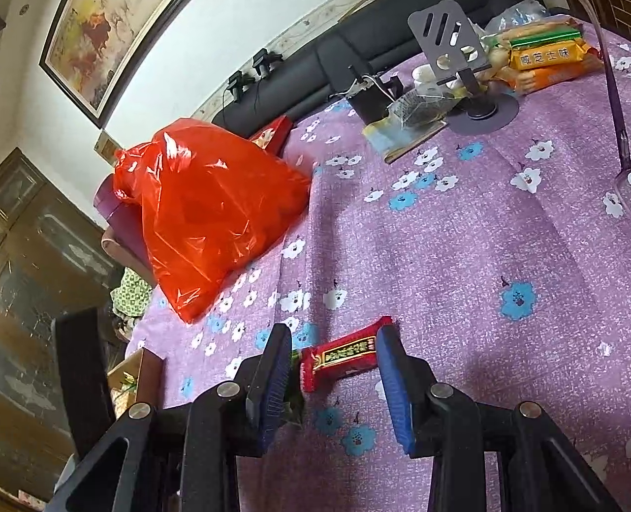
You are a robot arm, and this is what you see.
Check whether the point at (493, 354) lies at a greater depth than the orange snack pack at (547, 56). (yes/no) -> No.
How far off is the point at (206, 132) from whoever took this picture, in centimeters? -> 35.8 centimeters.
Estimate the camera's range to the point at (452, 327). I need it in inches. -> 6.4 inches.
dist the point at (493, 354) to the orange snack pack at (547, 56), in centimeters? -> 28.2 centimeters.
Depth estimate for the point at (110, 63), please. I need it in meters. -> 1.421 meters.
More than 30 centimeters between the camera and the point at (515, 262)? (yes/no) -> No.
